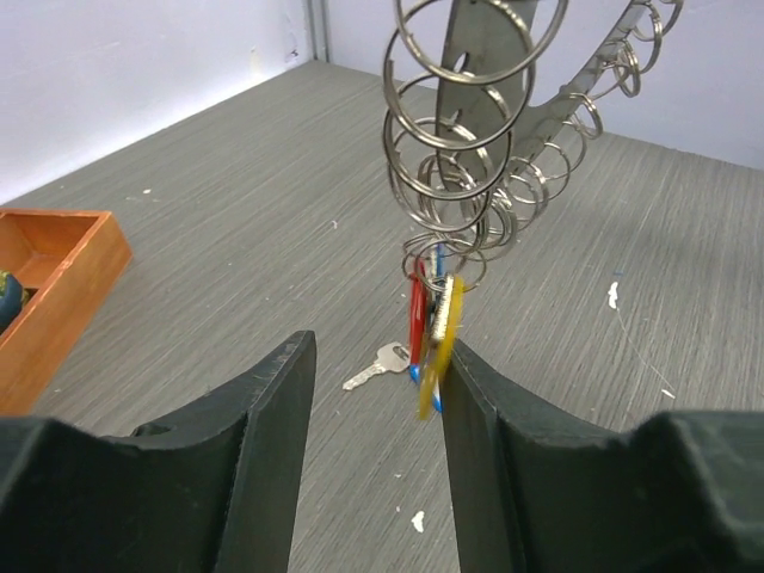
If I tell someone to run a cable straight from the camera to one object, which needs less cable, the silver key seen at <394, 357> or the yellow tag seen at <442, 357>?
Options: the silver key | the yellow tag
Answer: the yellow tag
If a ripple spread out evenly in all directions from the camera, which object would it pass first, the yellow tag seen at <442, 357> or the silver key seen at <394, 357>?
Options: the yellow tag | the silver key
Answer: the yellow tag
